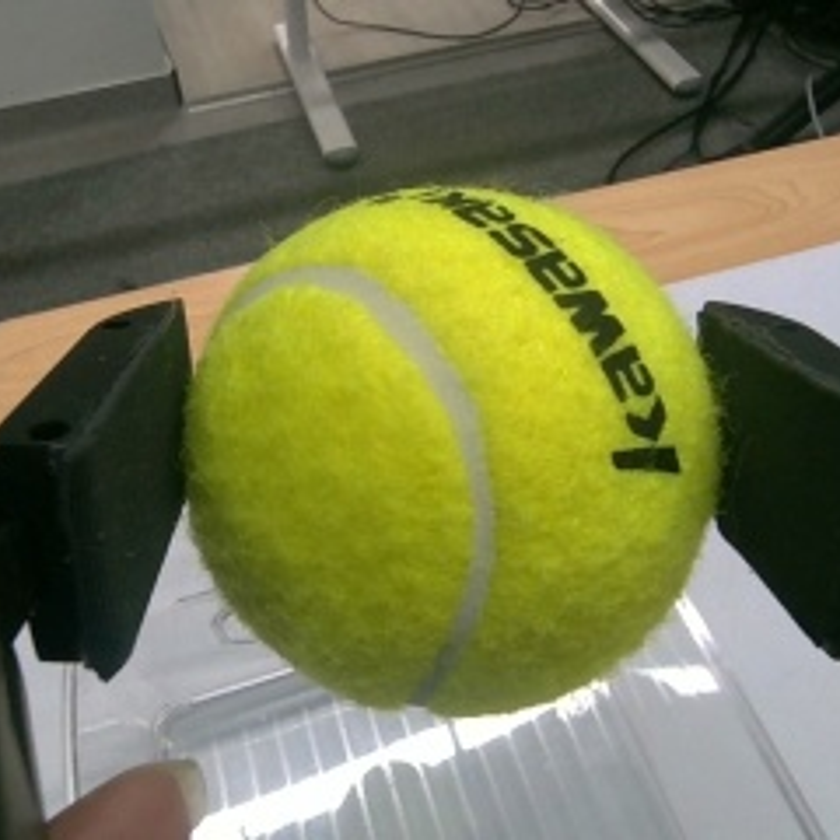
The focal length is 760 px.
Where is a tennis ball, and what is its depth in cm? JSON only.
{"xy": [449, 442], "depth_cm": 6.3}
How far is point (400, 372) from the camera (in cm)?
6.4
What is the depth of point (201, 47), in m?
1.803
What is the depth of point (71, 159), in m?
1.544
